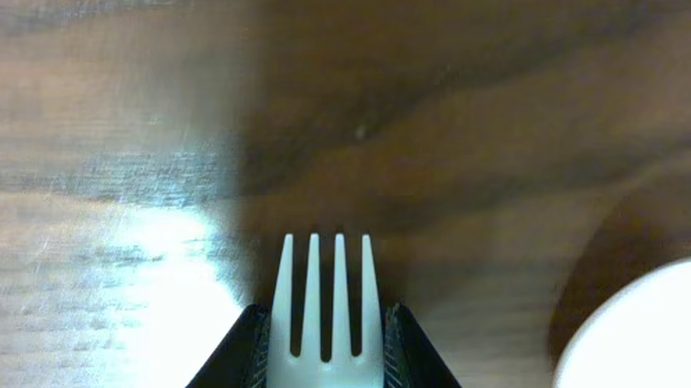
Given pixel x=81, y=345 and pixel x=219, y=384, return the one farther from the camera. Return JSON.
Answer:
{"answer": "pixel x=81, y=345"}
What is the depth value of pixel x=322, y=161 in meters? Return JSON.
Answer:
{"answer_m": 0.09}
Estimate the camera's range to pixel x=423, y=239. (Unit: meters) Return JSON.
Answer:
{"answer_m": 0.09}
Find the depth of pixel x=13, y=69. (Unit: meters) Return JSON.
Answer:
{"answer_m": 0.08}
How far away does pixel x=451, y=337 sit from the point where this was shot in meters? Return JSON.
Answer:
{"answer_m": 0.10}
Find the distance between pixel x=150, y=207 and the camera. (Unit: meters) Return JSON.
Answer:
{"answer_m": 0.09}
